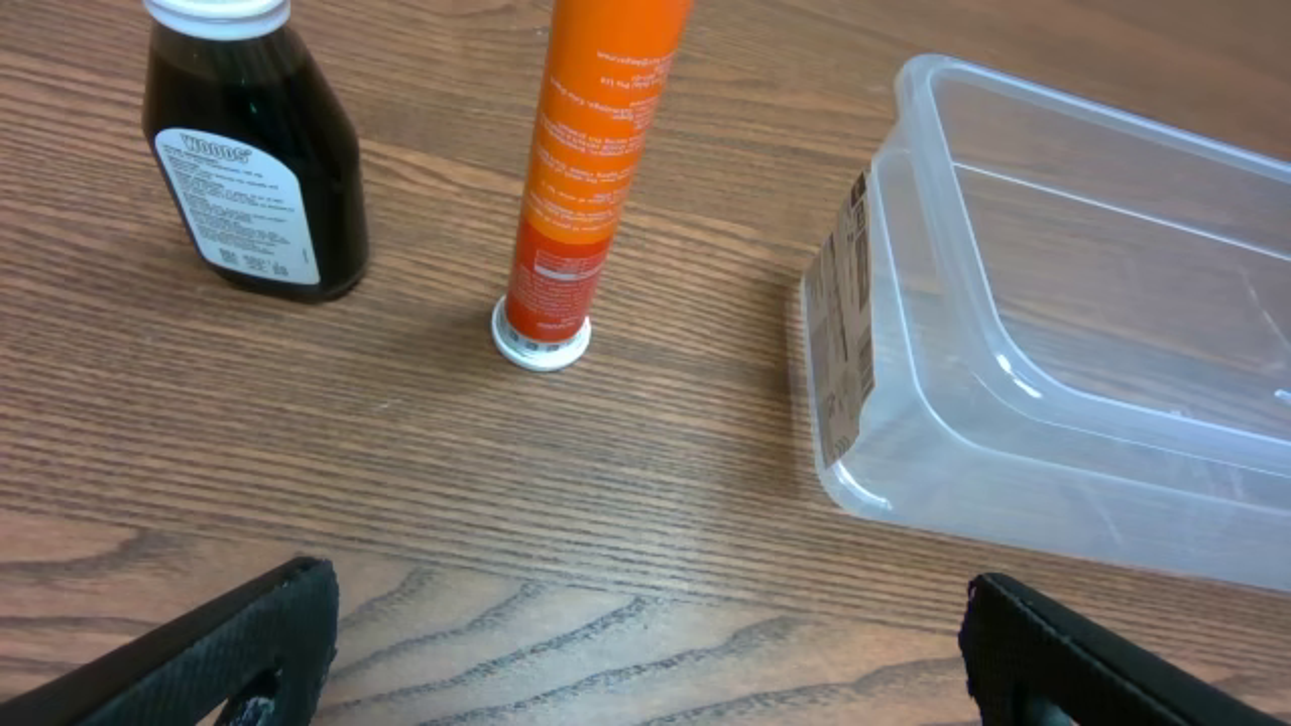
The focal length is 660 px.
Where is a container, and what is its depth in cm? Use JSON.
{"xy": [1064, 422], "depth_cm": 14.5}
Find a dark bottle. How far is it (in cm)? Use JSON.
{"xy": [253, 140], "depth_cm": 15.9}
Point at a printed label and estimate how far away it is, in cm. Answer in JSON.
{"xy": [235, 184], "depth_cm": 17.0}
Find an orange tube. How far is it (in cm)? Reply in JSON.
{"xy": [616, 39], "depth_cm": 12.9}
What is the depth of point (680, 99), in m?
0.330
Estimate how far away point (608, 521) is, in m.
0.205
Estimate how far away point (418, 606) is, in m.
0.178
